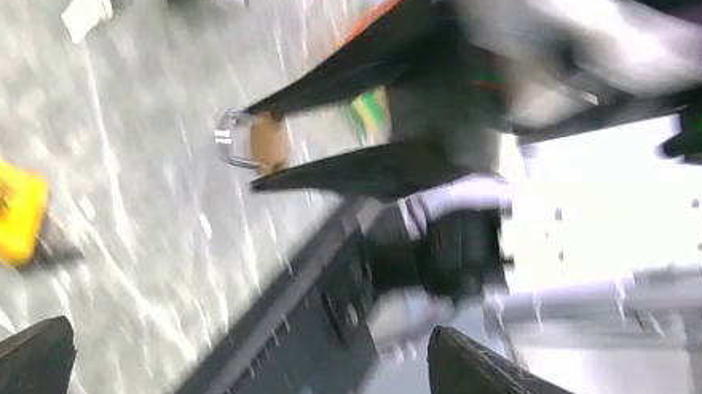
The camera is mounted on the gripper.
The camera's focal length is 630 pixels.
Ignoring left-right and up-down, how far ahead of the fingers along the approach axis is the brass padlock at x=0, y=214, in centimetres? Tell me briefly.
13.5 cm from the fingertips.
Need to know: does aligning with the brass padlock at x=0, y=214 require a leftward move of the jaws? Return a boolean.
true
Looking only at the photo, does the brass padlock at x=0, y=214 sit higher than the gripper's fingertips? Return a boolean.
True.
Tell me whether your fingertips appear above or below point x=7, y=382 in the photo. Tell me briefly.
In the photo, the fingertips are above point x=7, y=382.
